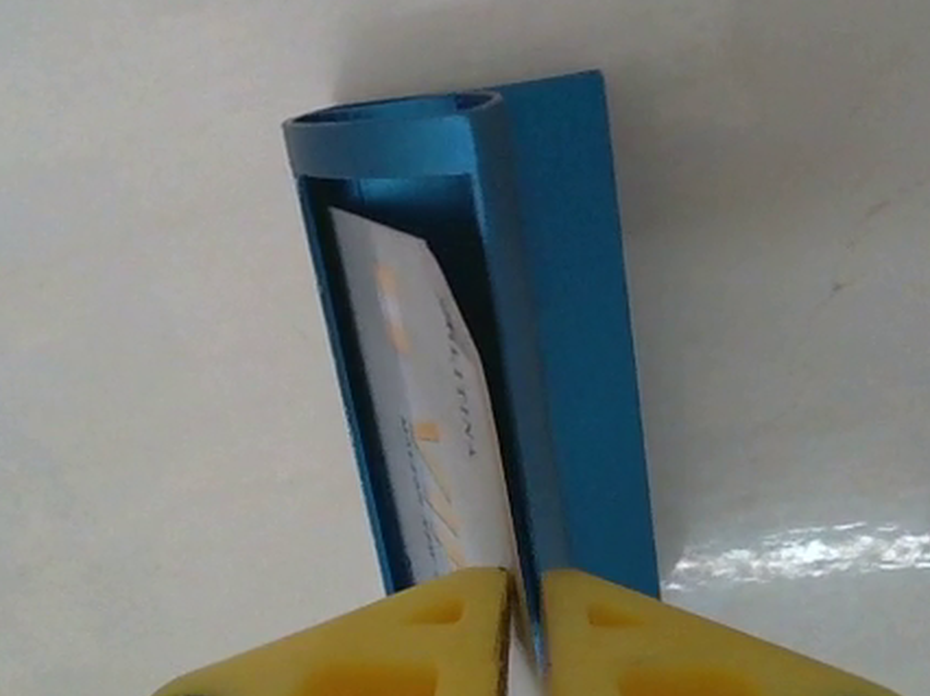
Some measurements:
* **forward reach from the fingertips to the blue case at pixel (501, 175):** 0.7 in
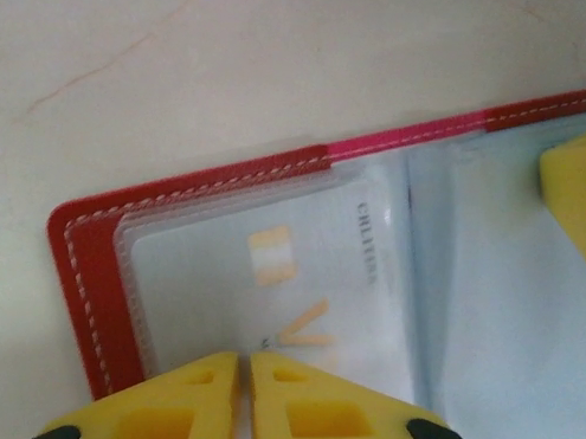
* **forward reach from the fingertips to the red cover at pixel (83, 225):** 0.4 in
